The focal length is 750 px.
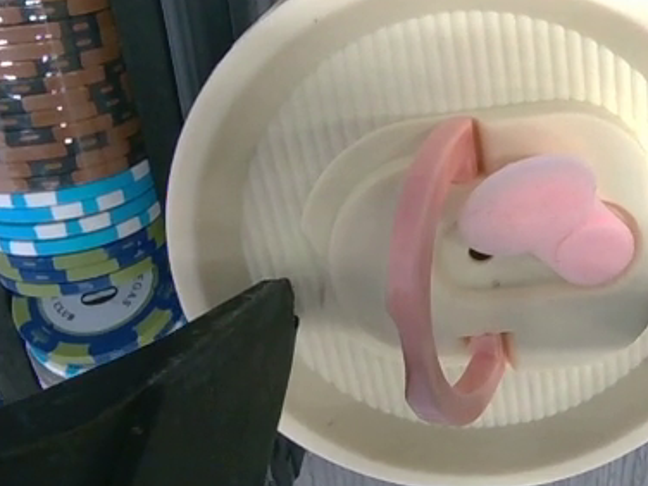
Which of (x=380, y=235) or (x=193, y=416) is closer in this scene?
(x=193, y=416)

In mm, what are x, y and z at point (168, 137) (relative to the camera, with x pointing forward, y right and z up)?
(177, -34, 24)

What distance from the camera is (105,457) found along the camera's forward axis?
8.4cm

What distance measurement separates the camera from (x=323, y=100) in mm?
135

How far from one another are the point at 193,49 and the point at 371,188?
0.057 meters

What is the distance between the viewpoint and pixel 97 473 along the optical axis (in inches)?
3.21

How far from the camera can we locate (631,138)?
125 mm

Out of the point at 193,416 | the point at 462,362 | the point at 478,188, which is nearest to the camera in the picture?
the point at 193,416

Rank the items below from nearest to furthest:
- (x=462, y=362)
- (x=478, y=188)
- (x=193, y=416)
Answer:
(x=193, y=416) < (x=478, y=188) < (x=462, y=362)

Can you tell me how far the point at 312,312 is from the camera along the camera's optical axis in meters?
0.157

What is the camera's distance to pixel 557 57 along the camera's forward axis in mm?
125

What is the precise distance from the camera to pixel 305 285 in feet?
0.505

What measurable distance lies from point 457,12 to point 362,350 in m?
0.073

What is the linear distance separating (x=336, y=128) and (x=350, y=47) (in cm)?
1.5

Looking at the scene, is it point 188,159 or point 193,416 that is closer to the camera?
point 193,416

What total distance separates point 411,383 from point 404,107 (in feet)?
0.160

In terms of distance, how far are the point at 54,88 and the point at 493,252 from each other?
94 mm

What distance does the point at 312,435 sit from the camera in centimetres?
16.2

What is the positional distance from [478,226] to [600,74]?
35 millimetres

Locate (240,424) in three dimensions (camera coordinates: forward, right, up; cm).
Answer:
(12.3, -1.2, -2.8)

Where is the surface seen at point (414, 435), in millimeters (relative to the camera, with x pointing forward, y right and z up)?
(166, 20, -42)

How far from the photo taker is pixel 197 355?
109 millimetres
